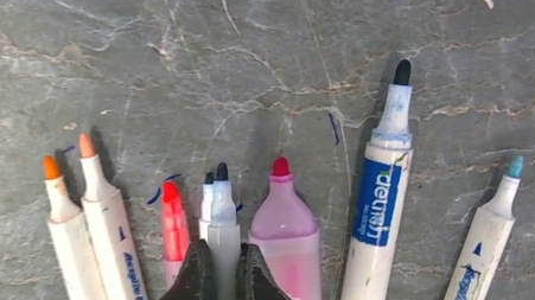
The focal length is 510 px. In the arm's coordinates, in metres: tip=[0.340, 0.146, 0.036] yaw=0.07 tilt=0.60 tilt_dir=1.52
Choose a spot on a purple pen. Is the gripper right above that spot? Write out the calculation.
Purple pen: pixel (284, 235)
Going straight down, the gripper lands at: (223, 221)
Gap right in the picture ≈ 0.019 m
Gap up in the picture ≈ 0.000 m
Picture right, in the arm's axes = (cos(yaw), sin(yaw)) = (cos(0.07), sin(0.07)) = (0.998, 0.070)
Picture up, in the arm's axes = (-sin(yaw), cos(yaw)) = (-0.070, 0.998)
Move = gap right × picture right + gap up × picture up = 0.019 × (0.998, 0.070) + 0.000 × (-0.070, 0.998) = (0.019, 0.001) m
Target = tip + move = (0.340, 0.146) + (0.019, 0.001) = (0.359, 0.147) m
Length of the move = √(0.019² + 0.001²) = 0.019 m
Lined up (within 0.02 m)? 0.019 < 0.02, so yes
